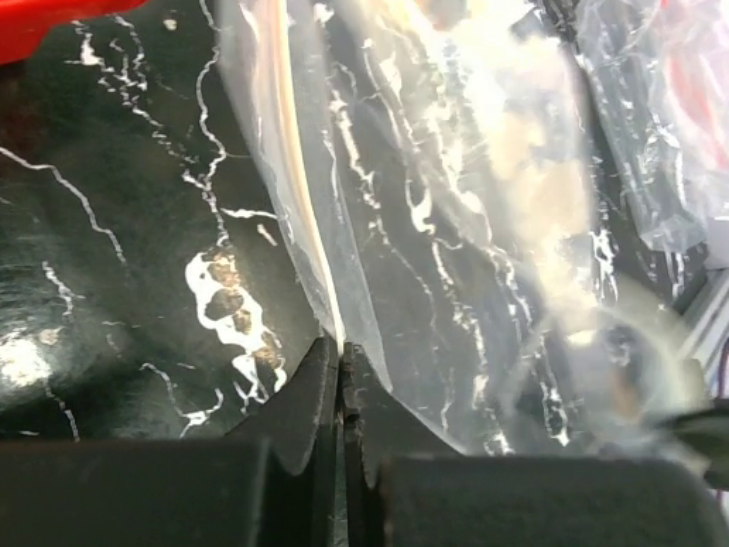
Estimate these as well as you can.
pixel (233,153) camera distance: 0.223m
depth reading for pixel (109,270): 0.183m
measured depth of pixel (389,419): 0.093m
